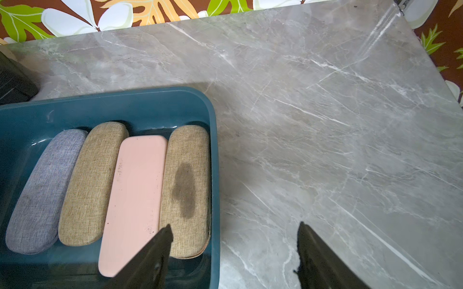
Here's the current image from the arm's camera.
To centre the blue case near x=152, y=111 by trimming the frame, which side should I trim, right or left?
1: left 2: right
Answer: 2
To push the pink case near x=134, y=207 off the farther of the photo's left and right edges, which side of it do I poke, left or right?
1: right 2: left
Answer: 2
